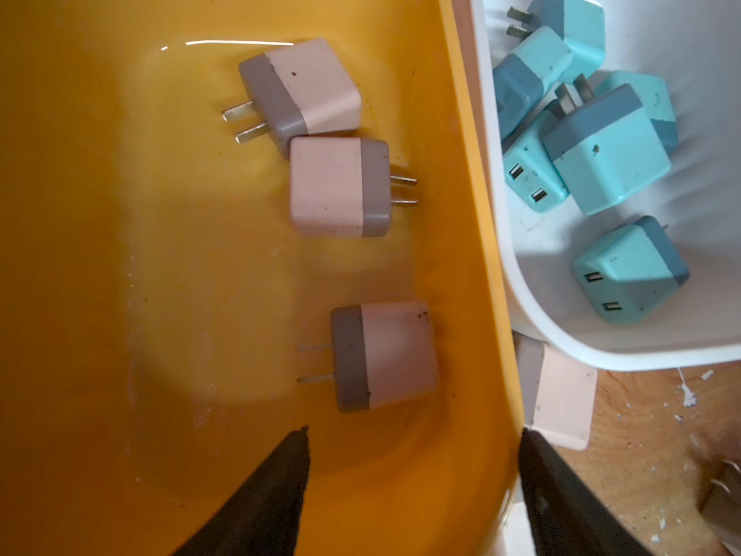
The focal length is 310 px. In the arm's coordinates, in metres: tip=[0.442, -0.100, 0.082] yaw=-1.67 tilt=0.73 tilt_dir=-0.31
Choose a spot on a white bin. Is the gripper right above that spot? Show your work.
White bin: at (734, 201)
Where the gripper would land: (387, 410)
Offset right in the picture ≈ 0.182 m
Offset up in the picture ≈ 0.100 m
Picture right, in the arm's axes = (cos(yaw), sin(yaw)) = (cos(-1.67), sin(-1.67)) = (-0.099, -0.995)
Picture up, in the arm's axes = (-sin(yaw), cos(yaw)) = (0.995, -0.099)
Move = offset right × picture right + offset up × picture up = 0.182 × (-0.099, -0.995) + 0.100 × (0.995, -0.099) = (0.081, -0.191) m
Target = tip + move = (0.442, -0.100) + (0.081, -0.191) = (0.523, -0.291) m
Distance to move = √(0.081² + (-0.191)²) = 0.207 m
Lined up (within 0.02 m)? 0.207 ≥ 0.02, so no
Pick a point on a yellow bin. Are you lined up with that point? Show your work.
Yellow bin: at (150, 292)
Where the gripper would land: (387, 410)
Offset right in the picture ≈ -0.110 m
Offset up in the picture ≈ 0.050 m
Picture right, in the arm's axes = (cos(yaw), sin(yaw)) = (cos(-1.67), sin(-1.67)) = (-0.099, -0.995)
Picture up, in the arm's axes = (-sin(yaw), cos(yaw)) = (0.995, -0.099)
Move = offset right × picture right + offset up × picture up = -0.110 × (-0.099, -0.995) + 0.050 × (0.995, -0.099) = (0.061, 0.105) m
Target = tip + move = (0.442, -0.100) + (0.061, 0.105) = (0.503, 0.005) m
Distance to move = √(0.061² + 0.105²) = 0.121 m
Lined up (within 0.02 m)? 0.121 ≥ 0.02, so no
